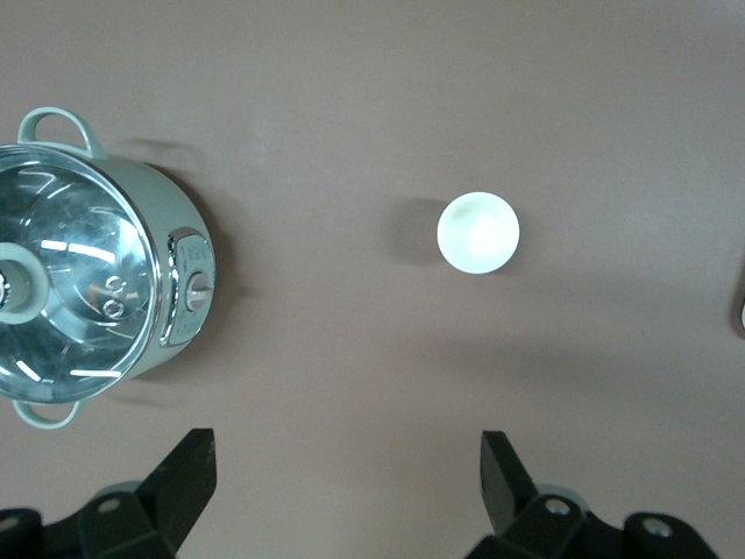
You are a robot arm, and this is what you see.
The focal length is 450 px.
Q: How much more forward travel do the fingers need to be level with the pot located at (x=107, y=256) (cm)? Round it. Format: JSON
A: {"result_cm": 33}
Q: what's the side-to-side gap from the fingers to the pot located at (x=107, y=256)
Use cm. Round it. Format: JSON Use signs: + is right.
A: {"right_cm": -28}
